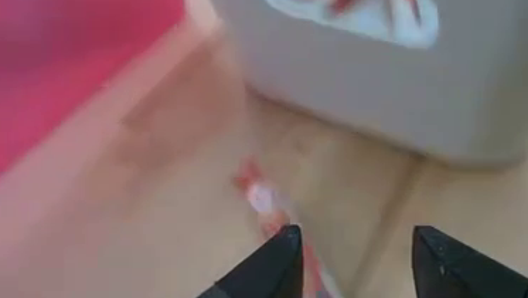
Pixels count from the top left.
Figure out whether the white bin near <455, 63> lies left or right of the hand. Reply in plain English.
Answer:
Aligning the TCP with the white bin near <455, 63> requires a shift to the right.
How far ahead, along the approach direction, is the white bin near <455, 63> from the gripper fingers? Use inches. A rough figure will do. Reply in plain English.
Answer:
To be level with the white bin near <455, 63>, the gripper must still advance 1 in.
